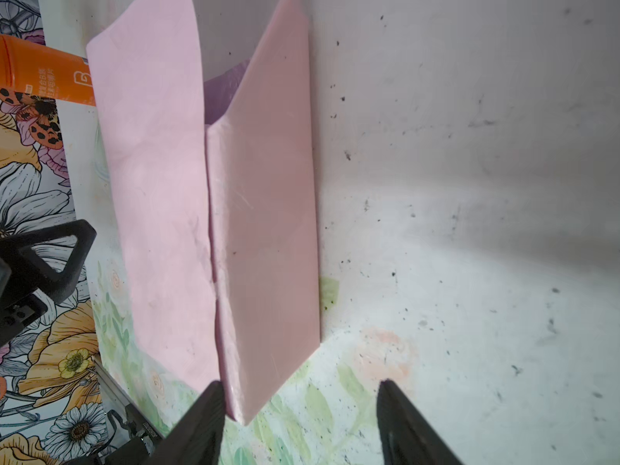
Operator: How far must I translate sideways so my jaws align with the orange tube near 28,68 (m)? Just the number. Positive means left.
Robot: 0.302
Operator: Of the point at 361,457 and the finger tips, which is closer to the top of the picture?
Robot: the finger tips
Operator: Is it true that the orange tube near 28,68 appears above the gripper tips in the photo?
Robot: yes
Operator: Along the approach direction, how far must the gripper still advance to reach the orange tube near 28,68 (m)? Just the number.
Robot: 0.288
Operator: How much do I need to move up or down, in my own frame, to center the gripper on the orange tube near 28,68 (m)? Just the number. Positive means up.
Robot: 0.123
